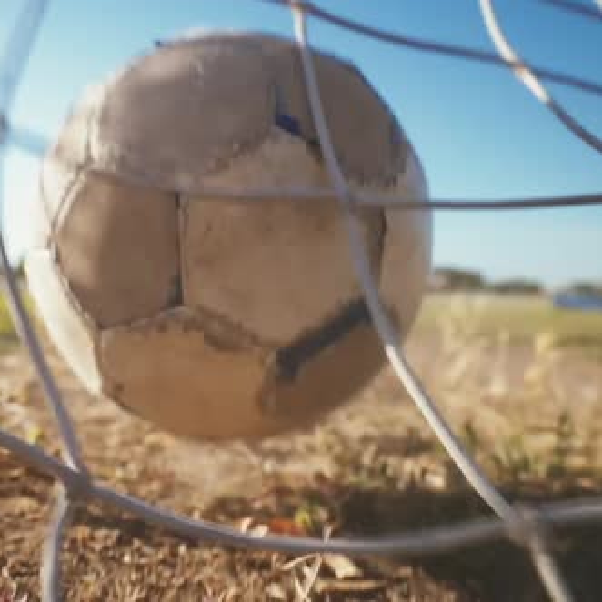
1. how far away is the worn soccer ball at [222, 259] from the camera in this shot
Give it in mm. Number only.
348
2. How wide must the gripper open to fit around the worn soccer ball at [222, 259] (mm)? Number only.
210
